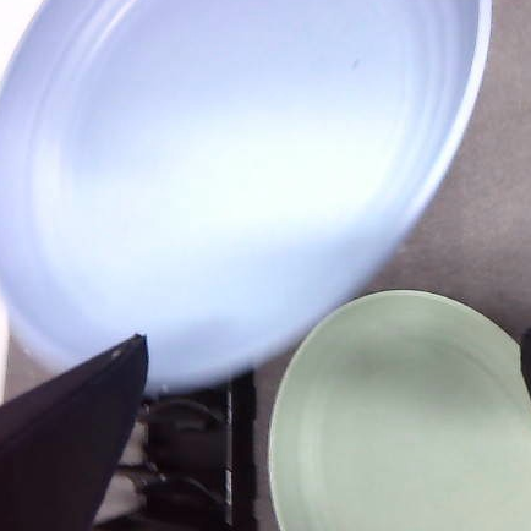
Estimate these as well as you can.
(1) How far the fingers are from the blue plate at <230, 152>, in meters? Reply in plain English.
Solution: From the end effector fingertips to the blue plate at <230, 152> it is 0.118 m.
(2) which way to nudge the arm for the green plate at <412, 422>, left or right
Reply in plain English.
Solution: In the photo, the green plate at <412, 422> is found to the right of the gripper.
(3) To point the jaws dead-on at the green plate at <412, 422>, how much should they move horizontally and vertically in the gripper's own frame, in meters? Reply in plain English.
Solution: The alignment correction needed for the green plate at <412, 422> in the tool frame is 0.047 m to the right and 0.153 m down.
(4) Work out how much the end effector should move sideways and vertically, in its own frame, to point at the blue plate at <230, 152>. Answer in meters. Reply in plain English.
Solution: The alignment correction needed for the blue plate at <230, 152> in the gripper's own frame is 0.043 m to the left and 0.026 m up.
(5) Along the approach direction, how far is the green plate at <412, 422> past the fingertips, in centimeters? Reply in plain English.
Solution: The approach depth from the fingertips to the green plate at <412, 422> is about 16.4 cm.
